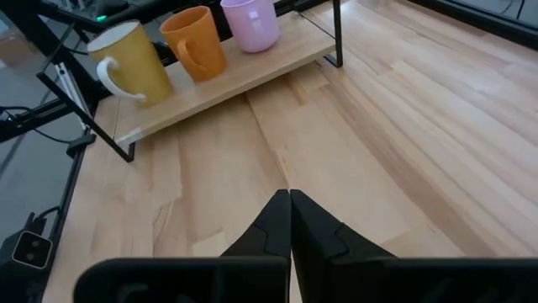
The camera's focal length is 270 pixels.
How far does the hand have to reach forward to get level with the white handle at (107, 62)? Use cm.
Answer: ~32.2 cm.
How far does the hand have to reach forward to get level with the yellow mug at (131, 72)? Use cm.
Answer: ~35.0 cm.
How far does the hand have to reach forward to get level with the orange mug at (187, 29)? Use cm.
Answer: ~35.4 cm.
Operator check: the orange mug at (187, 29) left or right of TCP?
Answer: Left.
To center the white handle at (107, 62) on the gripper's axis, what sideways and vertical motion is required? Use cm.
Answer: Left 24.4 cm / up 4.1 cm.
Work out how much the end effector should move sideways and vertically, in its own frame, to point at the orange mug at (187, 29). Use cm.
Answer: Left 13.0 cm / up 8.8 cm.
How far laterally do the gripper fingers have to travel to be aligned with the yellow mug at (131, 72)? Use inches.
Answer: Left 8.8 in.
